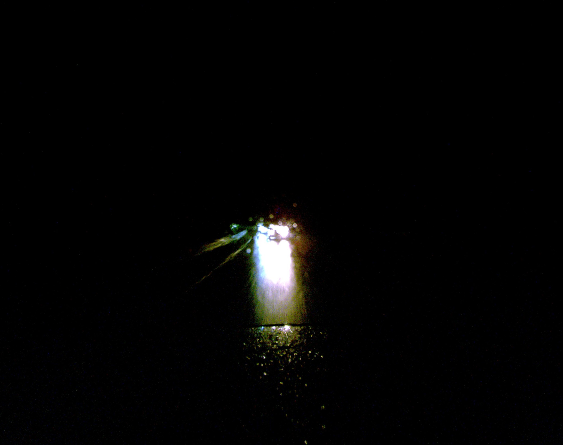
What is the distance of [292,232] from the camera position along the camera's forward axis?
2967cm

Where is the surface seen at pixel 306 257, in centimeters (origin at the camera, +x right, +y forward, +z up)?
(112, 943, -154)

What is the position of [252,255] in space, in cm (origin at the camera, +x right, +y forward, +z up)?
(-158, 1028, -161)

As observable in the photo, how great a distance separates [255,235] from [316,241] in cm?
1251

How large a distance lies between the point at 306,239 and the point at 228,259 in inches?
395

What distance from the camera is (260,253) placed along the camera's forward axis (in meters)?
11.0

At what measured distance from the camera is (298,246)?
13221mm

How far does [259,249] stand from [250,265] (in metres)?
4.40

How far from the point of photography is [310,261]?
27.4 ft

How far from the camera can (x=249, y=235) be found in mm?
25860

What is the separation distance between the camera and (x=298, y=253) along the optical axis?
10.6 metres

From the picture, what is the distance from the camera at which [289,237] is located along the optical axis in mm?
20876

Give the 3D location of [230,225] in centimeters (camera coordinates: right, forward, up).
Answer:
(-723, 2726, -10)

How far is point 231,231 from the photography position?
26.8 m

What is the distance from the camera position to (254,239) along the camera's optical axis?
20.6 m

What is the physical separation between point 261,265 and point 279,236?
1119cm
